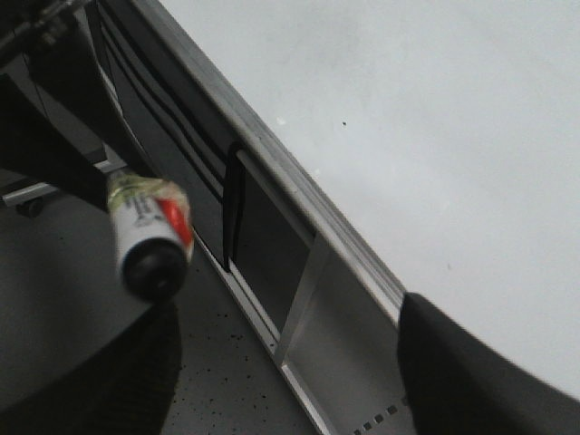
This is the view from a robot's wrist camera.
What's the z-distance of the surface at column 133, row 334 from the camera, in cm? 9.0
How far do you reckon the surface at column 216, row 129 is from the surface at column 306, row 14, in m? 0.198
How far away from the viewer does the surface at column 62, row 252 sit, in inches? 46.2
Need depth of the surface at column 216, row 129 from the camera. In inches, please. 19.1
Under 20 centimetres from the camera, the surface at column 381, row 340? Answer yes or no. No
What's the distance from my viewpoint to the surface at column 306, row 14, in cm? 31.9
